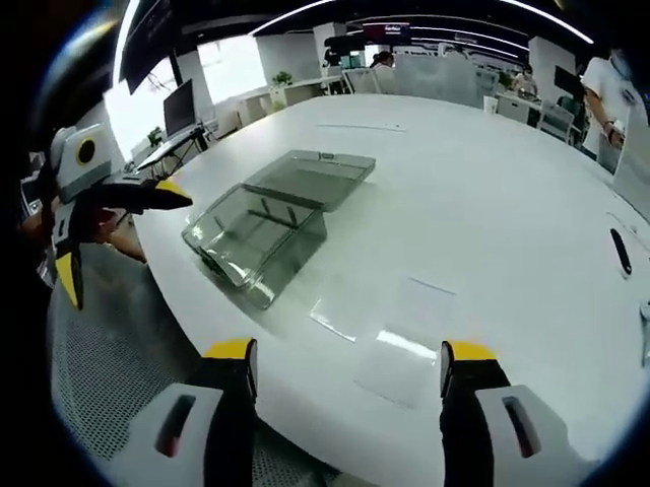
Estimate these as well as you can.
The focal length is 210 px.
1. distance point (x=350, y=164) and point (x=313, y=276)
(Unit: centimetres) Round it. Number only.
18
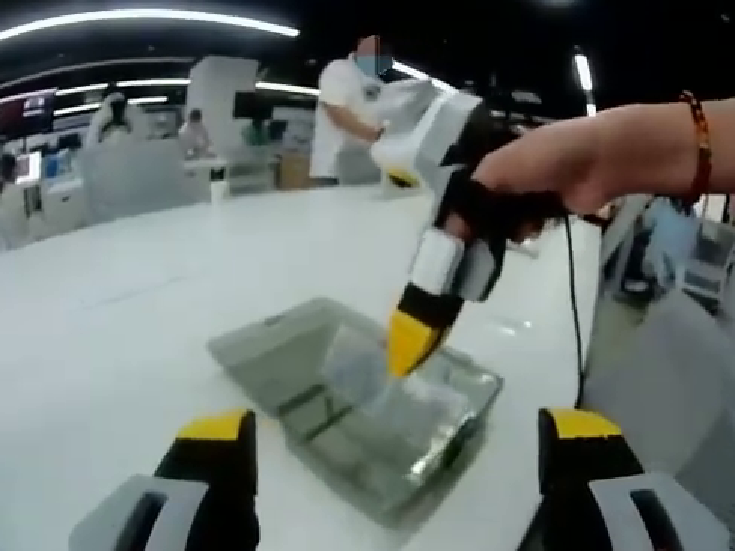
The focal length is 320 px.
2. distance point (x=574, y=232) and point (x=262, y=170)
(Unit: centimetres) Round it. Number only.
286
